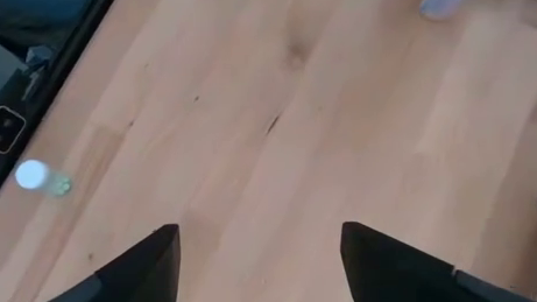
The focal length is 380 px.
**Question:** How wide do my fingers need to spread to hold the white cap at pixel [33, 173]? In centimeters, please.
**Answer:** 2.9 cm.

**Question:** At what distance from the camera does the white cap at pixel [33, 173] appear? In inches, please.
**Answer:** 13.6 in.

